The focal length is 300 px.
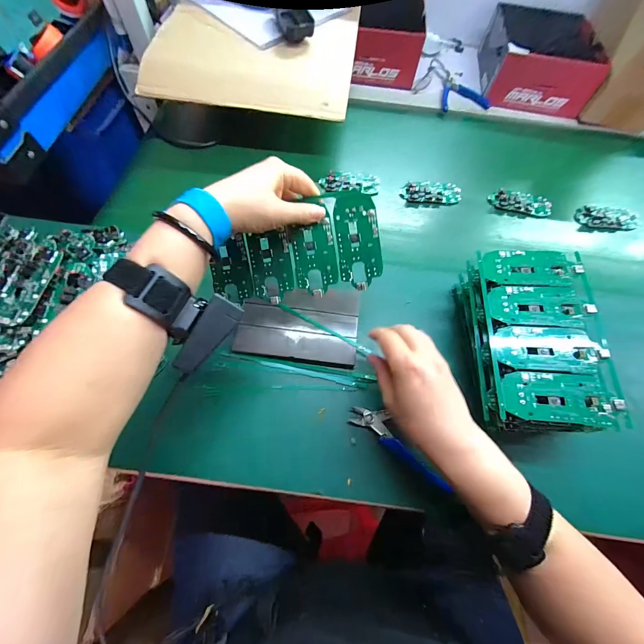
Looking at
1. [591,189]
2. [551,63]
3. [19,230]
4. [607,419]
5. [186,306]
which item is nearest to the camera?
[186,306]

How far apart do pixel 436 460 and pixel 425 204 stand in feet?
1.31

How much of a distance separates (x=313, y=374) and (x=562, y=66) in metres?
0.72

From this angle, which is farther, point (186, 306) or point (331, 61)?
point (331, 61)

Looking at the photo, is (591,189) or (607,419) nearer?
(607,419)

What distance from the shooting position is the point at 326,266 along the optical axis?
12.78 inches

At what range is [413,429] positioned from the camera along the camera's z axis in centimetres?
26.0

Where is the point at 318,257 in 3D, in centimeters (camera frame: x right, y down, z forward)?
(-0.4, -6.9, 32.3)

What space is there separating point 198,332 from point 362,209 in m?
0.20

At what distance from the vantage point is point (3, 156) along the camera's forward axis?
0.41 meters

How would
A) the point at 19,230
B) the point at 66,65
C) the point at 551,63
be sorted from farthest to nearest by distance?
the point at 551,63
the point at 66,65
the point at 19,230

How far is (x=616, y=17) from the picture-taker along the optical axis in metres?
0.53

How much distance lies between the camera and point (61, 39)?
0.47 m

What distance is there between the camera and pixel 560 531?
243mm

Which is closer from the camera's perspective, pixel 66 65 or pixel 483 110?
pixel 66 65

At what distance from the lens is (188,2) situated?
0.53 metres

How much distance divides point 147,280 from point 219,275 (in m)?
0.12

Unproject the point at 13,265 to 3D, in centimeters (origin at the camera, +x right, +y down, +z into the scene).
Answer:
(-32.5, -6.0, 31.2)

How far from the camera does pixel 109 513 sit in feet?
1.80

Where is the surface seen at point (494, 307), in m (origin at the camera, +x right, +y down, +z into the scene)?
(0.186, -0.016, 0.327)

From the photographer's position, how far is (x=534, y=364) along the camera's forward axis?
11.89 inches

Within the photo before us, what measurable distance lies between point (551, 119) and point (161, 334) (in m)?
0.81

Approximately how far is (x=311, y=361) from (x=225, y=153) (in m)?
0.42
